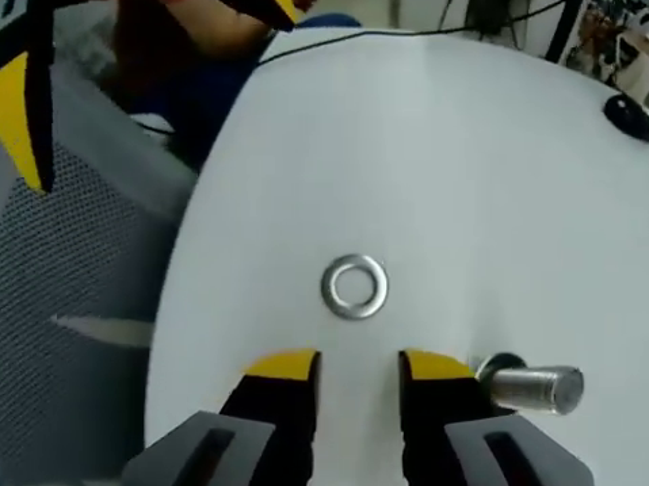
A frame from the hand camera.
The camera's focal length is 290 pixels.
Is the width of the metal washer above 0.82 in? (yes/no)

Yes.

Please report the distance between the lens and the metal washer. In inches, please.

6.4

